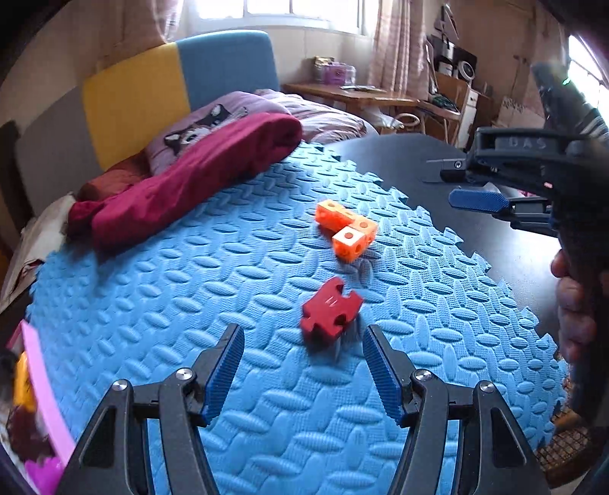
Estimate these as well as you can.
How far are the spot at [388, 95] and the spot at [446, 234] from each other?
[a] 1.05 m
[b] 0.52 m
a
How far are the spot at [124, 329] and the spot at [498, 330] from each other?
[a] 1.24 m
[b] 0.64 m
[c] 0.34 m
c
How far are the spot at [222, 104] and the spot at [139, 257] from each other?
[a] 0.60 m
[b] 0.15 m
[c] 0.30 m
a
